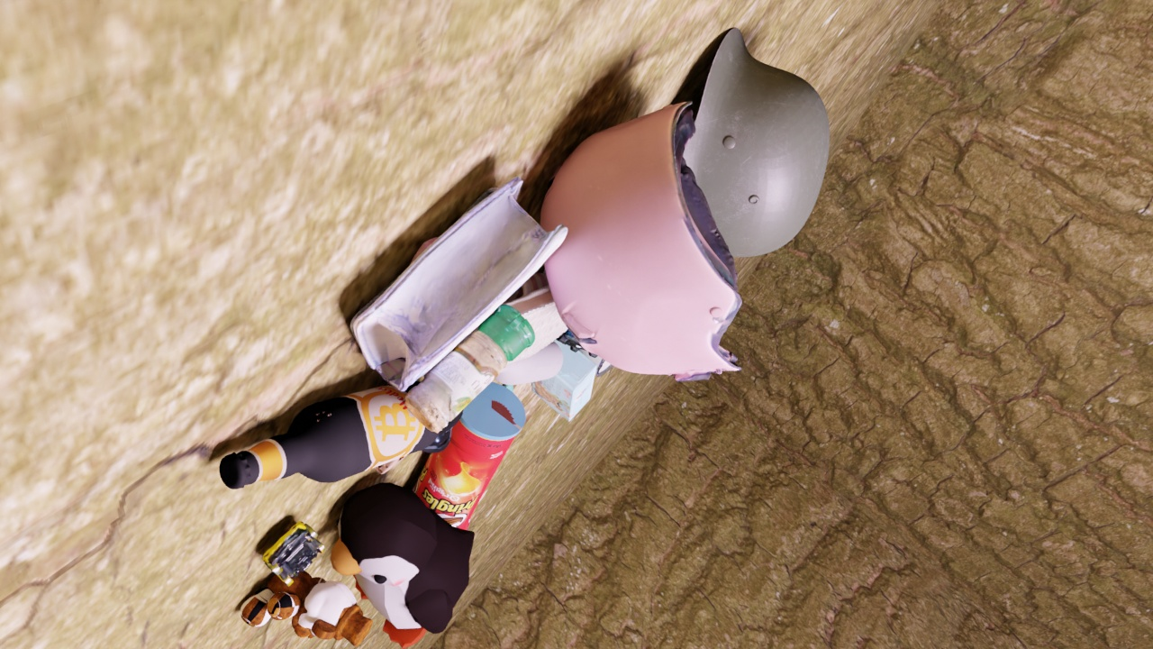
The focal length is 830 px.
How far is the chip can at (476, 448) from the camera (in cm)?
96.5
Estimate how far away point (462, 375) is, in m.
0.619
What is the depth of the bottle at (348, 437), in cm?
60.5
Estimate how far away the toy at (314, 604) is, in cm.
79.8
